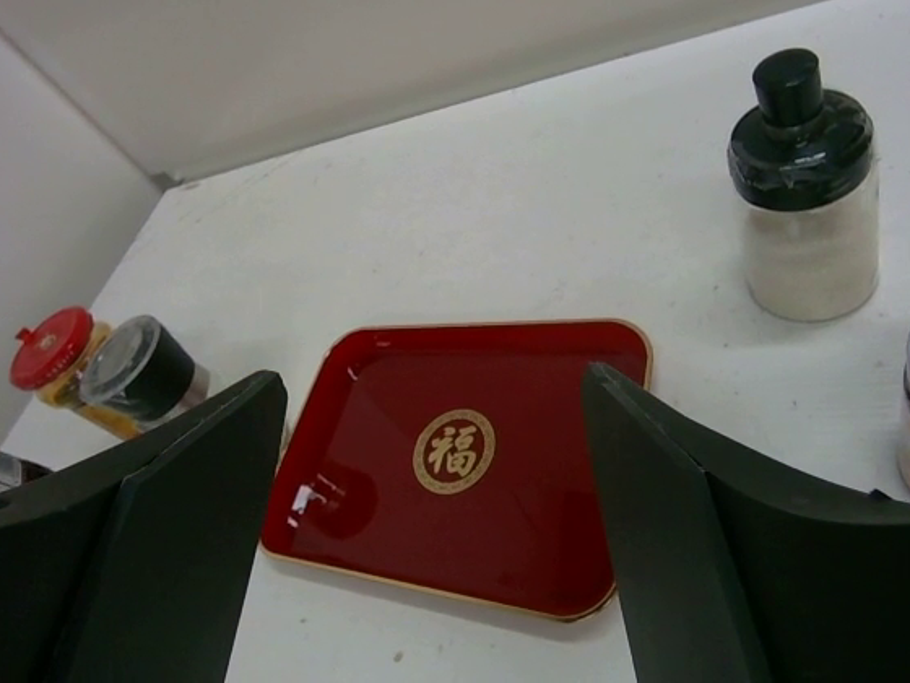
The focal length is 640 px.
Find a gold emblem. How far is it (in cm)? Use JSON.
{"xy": [455, 446], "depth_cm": 39.3}
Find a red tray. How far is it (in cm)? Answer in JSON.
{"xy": [434, 472], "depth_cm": 38.8}
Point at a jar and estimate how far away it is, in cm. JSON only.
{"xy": [801, 161], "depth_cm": 26.8}
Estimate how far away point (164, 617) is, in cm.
8.7
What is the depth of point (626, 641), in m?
0.289
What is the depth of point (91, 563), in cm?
7.0
